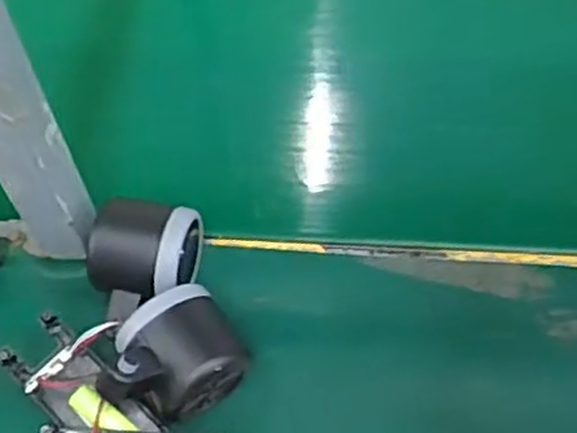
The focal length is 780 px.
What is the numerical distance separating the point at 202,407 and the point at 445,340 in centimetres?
14.6

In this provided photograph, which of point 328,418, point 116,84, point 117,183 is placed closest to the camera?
point 328,418

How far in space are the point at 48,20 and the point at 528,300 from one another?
0.436 meters

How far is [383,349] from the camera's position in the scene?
0.446 m

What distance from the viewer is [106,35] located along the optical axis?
63.2 centimetres

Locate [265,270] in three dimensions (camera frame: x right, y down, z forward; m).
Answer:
(-0.015, 0.034, 0.491)

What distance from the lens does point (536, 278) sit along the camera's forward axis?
1.579 ft

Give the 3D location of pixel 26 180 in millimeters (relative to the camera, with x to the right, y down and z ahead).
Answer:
(-140, -19, 415)

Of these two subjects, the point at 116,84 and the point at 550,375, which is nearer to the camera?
the point at 550,375

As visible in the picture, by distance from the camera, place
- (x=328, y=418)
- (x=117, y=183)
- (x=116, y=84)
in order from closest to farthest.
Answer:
(x=328, y=418) → (x=117, y=183) → (x=116, y=84)

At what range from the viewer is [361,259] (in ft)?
1.642

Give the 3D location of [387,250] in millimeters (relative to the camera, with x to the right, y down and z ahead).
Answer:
(64, 23, 507)

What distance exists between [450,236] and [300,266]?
0.601 m

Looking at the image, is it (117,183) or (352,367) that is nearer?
(352,367)

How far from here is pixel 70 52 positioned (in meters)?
0.623

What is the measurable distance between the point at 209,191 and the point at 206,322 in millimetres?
149

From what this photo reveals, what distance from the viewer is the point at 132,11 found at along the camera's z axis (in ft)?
2.116

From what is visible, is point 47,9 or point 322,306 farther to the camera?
point 47,9

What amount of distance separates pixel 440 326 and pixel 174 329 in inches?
6.30

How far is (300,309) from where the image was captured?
0.464 meters

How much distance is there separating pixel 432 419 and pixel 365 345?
0.055 metres

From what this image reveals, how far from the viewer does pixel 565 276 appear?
0.484 metres

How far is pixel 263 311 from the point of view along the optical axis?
0.465 meters
